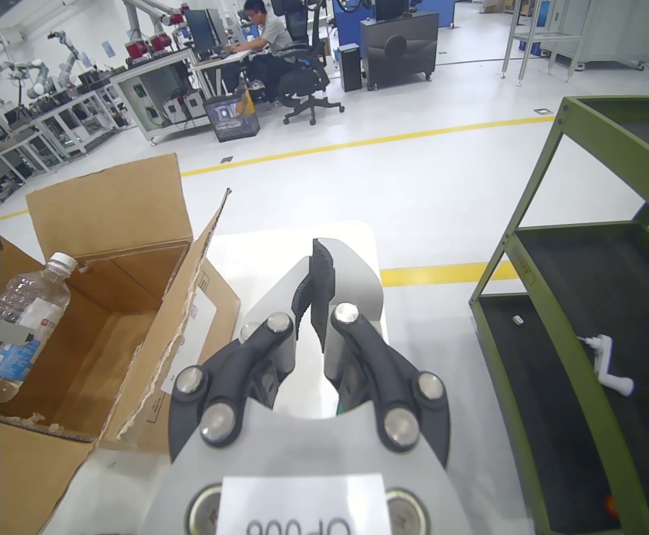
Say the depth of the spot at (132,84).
Approximately 282.3 centimeters.
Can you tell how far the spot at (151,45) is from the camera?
297.5 centimeters from the camera.
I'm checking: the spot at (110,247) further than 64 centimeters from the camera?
No.
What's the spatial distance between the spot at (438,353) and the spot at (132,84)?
About 414.6 centimeters, straight-line.
